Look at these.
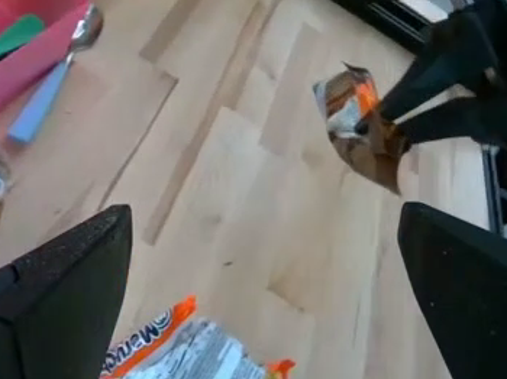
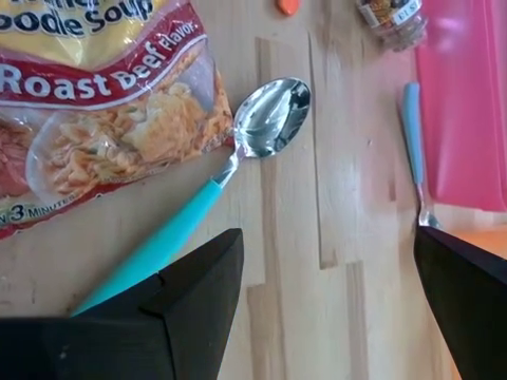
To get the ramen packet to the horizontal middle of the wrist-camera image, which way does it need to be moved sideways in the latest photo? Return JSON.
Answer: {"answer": "right"}
